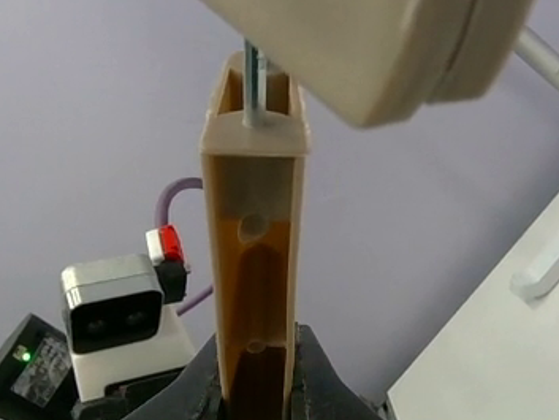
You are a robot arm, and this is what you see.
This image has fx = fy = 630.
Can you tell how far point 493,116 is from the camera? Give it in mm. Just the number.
731
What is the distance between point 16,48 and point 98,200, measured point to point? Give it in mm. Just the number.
185
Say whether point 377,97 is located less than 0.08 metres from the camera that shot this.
Yep.
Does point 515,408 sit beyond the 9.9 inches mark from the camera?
Yep.
